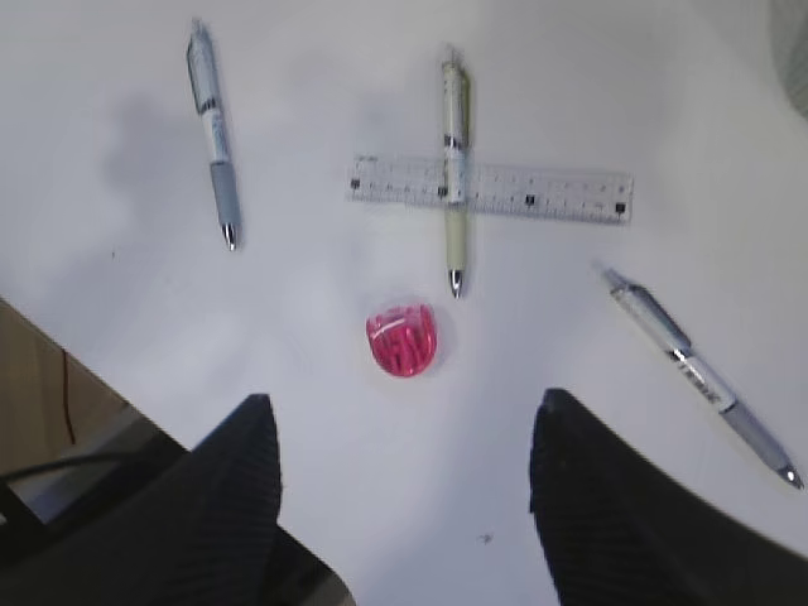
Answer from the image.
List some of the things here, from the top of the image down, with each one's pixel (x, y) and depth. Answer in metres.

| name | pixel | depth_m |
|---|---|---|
| pen | [202, 75] | 0.386 |
| pen | [455, 123] | 0.358 |
| clear plastic ruler | [600, 197] | 0.350 |
| pen | [634, 298] | 0.337 |
| pink pencil sharpener | [402, 340] | 0.347 |

